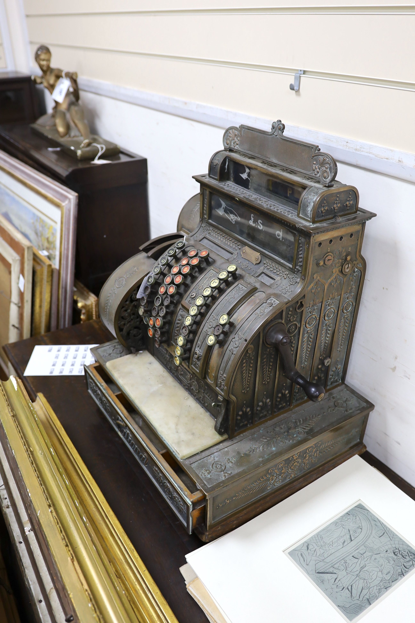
Prompt: What does the antique brass cash register measure lengthwise? Measure in millimetres. Leave out the unit.
Response: 724

Prompt: Now determine: the white paper tag at (60, 360) or the antique brass cash register, which is farther from the camera?
Response: white paper tag

Prompt: Quick check: width of the antique brass cash register? Measure in millimetres. Leave out the unit.
Response: 439

Prompt: Depth of the cash register drawer from the viewer? Measure in millimetres. Leave out the unit.
Response: 1181

